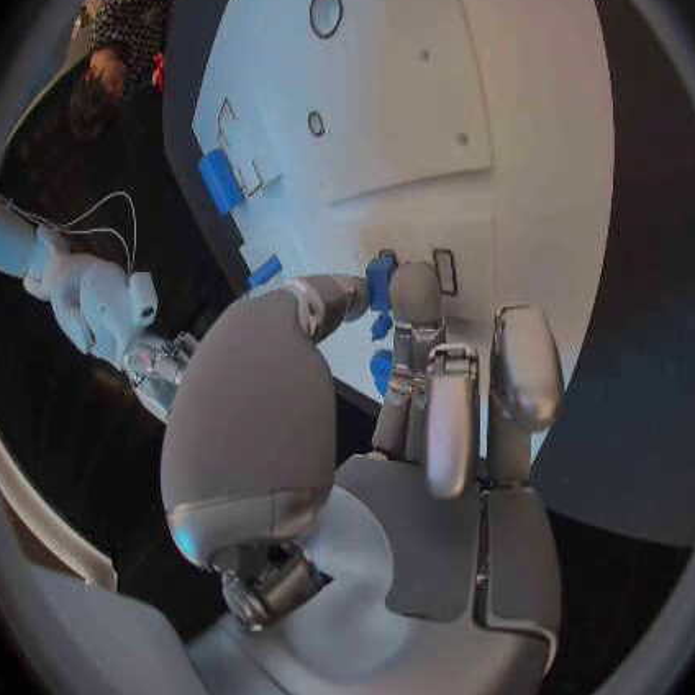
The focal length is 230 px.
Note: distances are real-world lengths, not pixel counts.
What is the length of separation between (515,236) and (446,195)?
0.036 metres

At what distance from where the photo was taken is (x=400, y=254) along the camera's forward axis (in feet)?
0.414

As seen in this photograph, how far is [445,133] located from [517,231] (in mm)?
48

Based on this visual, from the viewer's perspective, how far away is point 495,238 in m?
0.085

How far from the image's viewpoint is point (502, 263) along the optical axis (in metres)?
0.089

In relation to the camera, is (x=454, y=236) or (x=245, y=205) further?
(x=245, y=205)

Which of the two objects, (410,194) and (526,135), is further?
(410,194)

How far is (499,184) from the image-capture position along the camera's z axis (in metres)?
0.071

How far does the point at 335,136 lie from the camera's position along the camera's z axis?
0.103m

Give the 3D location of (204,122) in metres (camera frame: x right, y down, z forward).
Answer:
(-0.183, -0.218, 0.186)

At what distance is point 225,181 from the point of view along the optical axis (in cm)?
19.9

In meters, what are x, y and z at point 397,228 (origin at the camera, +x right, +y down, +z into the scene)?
(0.028, -0.055, 0.118)

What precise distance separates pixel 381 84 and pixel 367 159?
0.033m

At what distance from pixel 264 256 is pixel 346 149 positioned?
19.3 cm

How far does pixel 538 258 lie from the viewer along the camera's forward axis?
0.075 meters

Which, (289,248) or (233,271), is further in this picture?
(233,271)

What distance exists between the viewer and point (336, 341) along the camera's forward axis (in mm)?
276

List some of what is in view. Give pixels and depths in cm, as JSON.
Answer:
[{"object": "small blue cylindrical peg", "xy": [381, 279], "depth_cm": 12.3}]
